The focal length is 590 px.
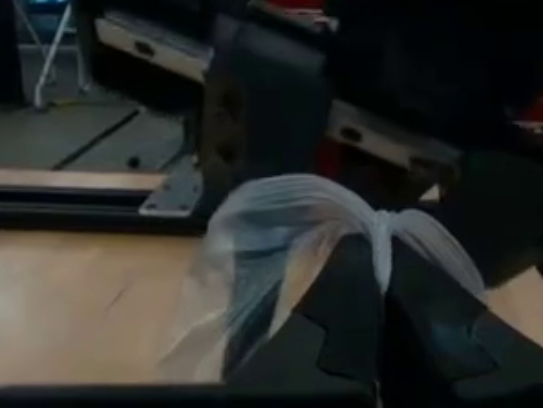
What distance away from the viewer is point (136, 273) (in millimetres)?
499

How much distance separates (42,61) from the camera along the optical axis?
15.379 ft

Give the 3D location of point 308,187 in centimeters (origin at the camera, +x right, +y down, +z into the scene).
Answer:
(0.8, -0.3, 12.1)

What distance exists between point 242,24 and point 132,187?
0.56 metres

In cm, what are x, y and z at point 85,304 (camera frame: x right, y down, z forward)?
(-13.7, 7.3, 45.5)

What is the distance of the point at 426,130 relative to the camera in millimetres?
149

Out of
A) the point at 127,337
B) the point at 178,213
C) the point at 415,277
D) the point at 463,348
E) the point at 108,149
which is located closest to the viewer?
the point at 463,348

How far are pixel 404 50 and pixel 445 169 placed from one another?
0.03 metres

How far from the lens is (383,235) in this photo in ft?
0.34

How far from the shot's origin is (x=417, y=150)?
0.15 meters

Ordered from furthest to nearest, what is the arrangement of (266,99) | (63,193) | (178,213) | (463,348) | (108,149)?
(108,149) > (63,193) > (178,213) > (266,99) > (463,348)

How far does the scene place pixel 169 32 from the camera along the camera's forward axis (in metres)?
0.15

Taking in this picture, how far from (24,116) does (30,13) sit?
83.6cm

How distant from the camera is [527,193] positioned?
13.5 cm

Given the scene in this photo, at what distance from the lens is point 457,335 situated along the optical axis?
0.07 m

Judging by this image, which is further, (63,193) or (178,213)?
(63,193)

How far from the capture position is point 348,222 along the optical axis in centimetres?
11.1

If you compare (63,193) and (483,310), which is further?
(63,193)

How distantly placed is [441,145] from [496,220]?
24 mm

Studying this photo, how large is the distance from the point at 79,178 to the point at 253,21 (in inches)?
24.22

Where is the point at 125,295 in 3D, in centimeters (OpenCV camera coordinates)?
(-11.0, 6.9, 46.7)

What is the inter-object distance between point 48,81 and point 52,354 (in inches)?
185.99

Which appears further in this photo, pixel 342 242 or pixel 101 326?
pixel 101 326
